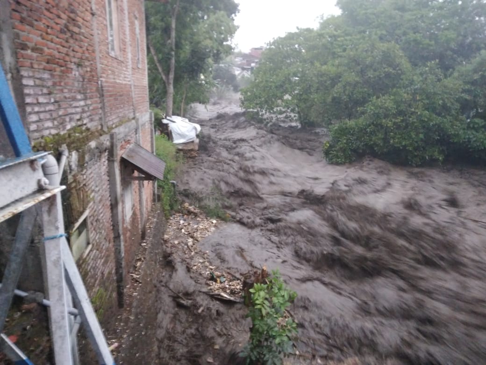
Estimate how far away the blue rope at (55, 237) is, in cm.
202.0
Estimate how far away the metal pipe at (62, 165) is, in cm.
300.6
